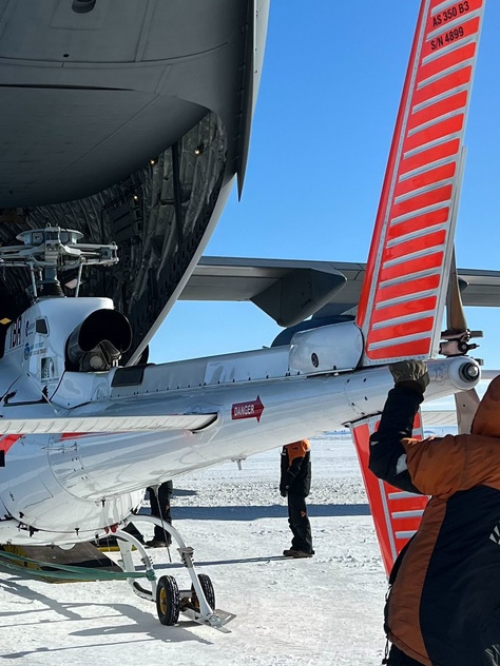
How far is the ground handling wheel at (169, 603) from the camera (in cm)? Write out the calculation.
Opposite edges: (168, 575), (168, 626)
Real size ≈ 36.1 cm
Apparent size = 626 - 575 = 51 px
Focal length ≈ 1040 px
Depth = focal length · real size / apparent size = 1040 · 36.1 / 51 = 736.2 cm
